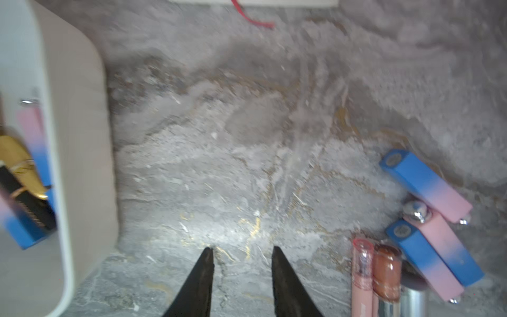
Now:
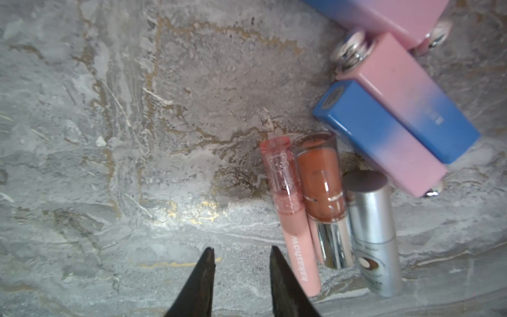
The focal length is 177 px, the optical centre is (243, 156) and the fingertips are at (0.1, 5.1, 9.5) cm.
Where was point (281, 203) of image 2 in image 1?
[358, 280]
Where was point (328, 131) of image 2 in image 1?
[396, 247]
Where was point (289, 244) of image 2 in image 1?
[357, 308]
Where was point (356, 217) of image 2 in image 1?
[405, 303]
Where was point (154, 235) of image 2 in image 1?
[264, 276]
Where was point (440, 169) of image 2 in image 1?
[460, 288]
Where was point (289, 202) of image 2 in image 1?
[365, 282]
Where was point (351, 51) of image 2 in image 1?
[418, 213]
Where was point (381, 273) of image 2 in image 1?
out of view
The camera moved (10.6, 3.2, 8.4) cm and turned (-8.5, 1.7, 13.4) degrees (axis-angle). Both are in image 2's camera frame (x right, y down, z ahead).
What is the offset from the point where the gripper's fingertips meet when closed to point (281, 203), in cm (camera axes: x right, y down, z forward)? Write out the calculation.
Match in image 1: (358, 280)
Lens distortion: small
With the camera's turn undone = (358, 280) rotated by (8.5, -1.7, -13.4) degrees = (363, 217)
Shift in x = 363 - 281 = 82 px
Pixels from centre = 363 - 243 = 120 px
Depth = (focal length * move right - pixels from centre * move ahead) / shift = (177 * 10.6 - 120 * 8.4) / 82 = (1876.2 - 1008) / 82 = 868.2 / 82 = 10.6 cm
Right of the camera ~ 2.3 cm
Down from the camera ~ 2.6 cm
From the fingertips = (right, down, depth) - fingertips = (2.3, 2.6, 10.6) - (0.1, 5.1, 9.5) = (2.2, -2.5, 1.1) cm
If I closed now, would that point be between the fingertips? no
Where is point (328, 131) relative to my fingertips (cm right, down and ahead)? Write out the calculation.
Match in image 1: (396, 247)
Lens distortion: small
With the camera's turn undone = (396, 247) rotated by (8.5, -1.7, -13.4) degrees = (393, 181)
Shift in x = 393 - 328 = 65 px
Pixels from centre = 393 - 243 = 150 px
Depth = (focal length * move right - pixels from centre * move ahead) / shift = (177 * 10.6 - 150 * 8.4) / 65 = (1876.2 - 1260) / 65 = 616.2 / 65 = 9.5 cm
Right of the camera = (x - centre x) * depth / focal length = (328 - 243) * 9.5 / 177 = 4.6 cm
Down from the camera = (y - centre y) * depth / focal length = (131 - 156) * 9.5 / 177 = -1.3 cm
From the fingertips = (right, down, depth) - fingertips = (4.6, -1.3, 9.5) - (0.1, 5.1, 9.5) = (4.5, -6.4, 0.0) cm
If I closed now, would that point be between the fingertips? no
